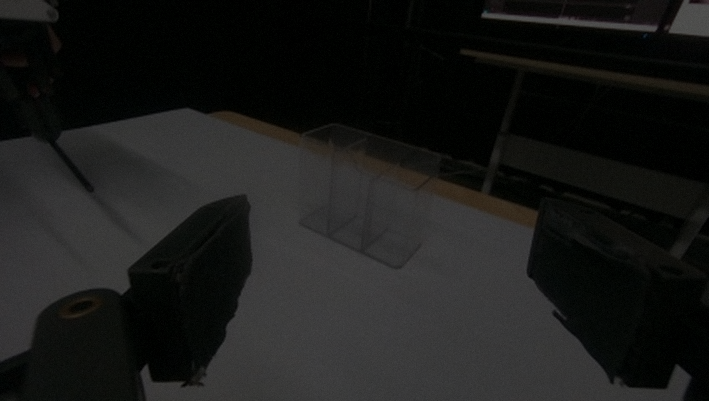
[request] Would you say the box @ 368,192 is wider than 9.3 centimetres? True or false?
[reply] True
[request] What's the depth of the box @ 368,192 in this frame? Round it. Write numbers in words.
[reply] Thirty-two centimetres
